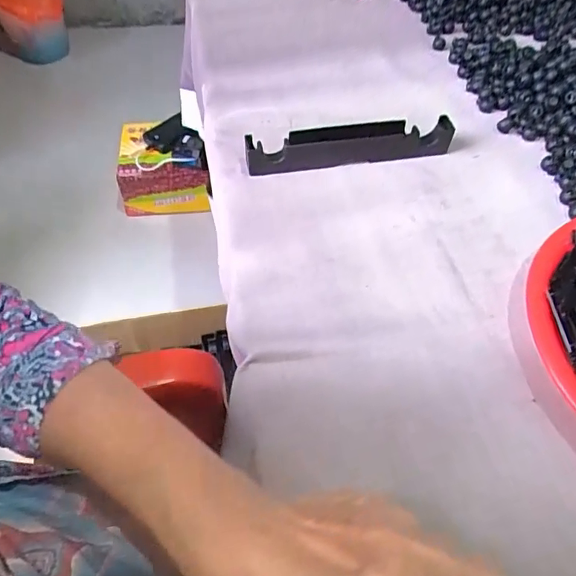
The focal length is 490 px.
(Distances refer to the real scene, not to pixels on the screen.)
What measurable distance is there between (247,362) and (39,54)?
179.5 cm

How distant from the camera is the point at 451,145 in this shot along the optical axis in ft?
1.60

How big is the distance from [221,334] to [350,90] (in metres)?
0.44

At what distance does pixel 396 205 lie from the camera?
44.0 centimetres

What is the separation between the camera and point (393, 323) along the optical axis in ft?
1.17

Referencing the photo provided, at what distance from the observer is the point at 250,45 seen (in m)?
0.64

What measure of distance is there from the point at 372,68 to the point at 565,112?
0.23 m

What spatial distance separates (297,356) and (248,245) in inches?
4.48

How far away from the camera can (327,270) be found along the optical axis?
0.39 metres

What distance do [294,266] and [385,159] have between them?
16.9cm

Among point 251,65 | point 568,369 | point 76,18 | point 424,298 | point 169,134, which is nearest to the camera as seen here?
point 568,369

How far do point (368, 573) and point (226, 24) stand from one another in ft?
2.18

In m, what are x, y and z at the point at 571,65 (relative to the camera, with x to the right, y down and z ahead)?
(0.299, -0.235, 0.515)

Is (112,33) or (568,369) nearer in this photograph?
(568,369)

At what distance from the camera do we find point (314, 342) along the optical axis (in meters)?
0.34

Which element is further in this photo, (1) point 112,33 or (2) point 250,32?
(1) point 112,33

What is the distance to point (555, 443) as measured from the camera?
1.008 ft

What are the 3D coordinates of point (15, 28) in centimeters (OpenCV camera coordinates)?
(-87.8, -83.5, 157.5)

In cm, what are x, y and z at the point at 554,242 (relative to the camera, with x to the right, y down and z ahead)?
(20.7, -3.6, 38.0)

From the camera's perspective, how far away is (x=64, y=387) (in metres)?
0.26

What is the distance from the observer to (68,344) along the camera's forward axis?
279 mm

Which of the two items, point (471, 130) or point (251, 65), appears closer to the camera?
point (471, 130)

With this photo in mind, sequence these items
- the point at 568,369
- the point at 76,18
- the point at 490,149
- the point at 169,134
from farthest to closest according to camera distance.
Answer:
the point at 76,18 → the point at 169,134 → the point at 490,149 → the point at 568,369
